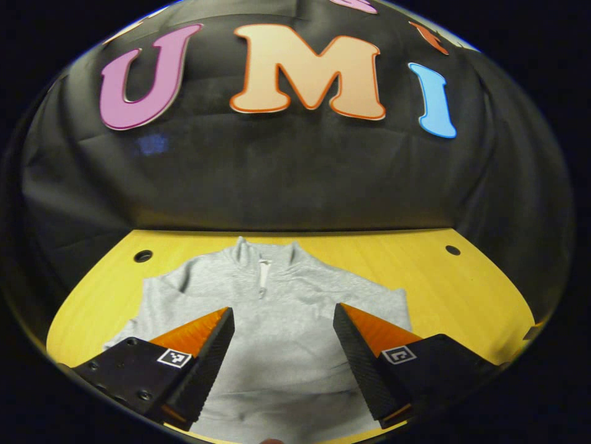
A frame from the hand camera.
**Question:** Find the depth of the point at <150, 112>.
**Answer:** 27.5 centimeters.

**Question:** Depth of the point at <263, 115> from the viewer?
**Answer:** 34.5 centimeters.

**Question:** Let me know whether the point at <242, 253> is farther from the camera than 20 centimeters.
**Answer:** Yes.

